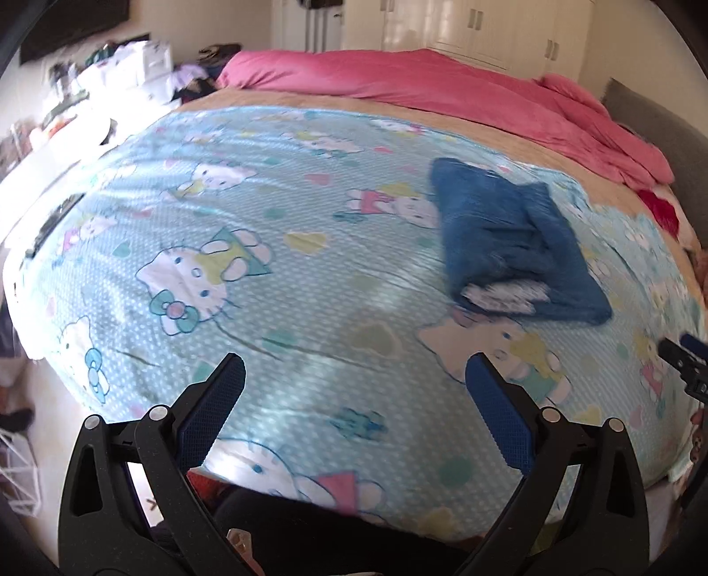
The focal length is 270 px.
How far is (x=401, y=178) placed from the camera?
1.051 ft

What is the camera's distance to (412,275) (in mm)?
216

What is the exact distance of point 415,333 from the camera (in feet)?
0.595

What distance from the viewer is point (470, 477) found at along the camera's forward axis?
123mm

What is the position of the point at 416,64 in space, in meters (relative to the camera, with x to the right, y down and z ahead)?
(0.190, -0.668, 0.621)

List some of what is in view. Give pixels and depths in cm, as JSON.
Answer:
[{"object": "pink duvet", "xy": [421, 84], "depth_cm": 57.0}, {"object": "pants", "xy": [509, 239], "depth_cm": 18.3}, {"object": "cartoon-print blanket", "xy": [266, 275], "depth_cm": 20.2}]

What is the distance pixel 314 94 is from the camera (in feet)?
2.038

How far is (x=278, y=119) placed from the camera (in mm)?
439

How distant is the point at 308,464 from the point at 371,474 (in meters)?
0.036

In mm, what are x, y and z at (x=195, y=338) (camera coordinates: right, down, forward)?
(-109, 38, 163)

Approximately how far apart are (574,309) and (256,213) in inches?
12.33

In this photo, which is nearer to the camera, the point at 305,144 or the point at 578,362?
the point at 578,362

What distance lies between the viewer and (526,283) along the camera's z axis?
182 millimetres

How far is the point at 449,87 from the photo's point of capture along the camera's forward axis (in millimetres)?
570

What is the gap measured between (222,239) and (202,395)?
0.177 meters

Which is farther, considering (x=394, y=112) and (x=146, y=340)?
(x=394, y=112)

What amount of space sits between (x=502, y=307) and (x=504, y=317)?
1.5 cm

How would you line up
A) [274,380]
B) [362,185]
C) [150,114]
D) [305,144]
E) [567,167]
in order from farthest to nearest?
[150,114], [567,167], [305,144], [362,185], [274,380]
